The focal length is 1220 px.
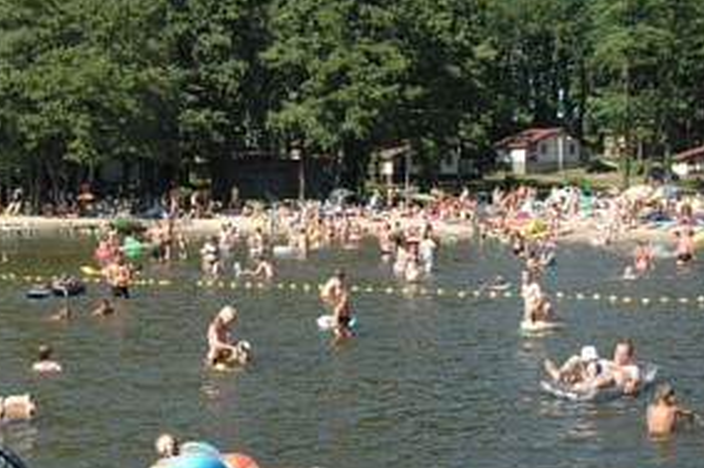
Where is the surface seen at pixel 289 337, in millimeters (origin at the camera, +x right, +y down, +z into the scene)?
(-1467, 2431, 28594)

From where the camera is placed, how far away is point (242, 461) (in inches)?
617

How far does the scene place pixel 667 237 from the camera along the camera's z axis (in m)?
59.2

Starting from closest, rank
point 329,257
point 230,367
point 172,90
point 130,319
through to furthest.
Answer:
1. point 230,367
2. point 130,319
3. point 329,257
4. point 172,90

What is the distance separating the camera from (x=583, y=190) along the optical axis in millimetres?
81004

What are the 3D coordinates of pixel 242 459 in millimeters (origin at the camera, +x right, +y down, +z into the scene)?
(-1427, 2942, 15734)

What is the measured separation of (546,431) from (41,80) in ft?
164

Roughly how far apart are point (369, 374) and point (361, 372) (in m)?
0.31

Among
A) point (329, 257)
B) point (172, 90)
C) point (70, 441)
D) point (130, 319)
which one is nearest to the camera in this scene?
point (70, 441)

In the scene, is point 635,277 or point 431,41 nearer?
point 635,277

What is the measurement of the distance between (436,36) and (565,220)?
1695cm

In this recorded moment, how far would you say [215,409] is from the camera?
66.1 feet

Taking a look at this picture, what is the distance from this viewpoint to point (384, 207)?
73549 mm

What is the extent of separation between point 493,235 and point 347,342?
35.1 metres

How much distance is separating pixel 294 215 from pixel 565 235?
14.2 metres

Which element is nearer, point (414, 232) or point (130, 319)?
point (130, 319)

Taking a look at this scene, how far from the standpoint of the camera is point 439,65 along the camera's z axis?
7803 centimetres

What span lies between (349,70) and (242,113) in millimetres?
9871

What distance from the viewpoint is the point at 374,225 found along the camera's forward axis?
66.2 metres

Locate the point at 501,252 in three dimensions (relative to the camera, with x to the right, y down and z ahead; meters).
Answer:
(6.45, 0.85, 53.98)

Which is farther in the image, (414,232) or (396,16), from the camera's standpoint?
(396,16)

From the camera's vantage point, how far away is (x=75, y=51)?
65093 millimetres

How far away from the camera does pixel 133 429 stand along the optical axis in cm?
1853
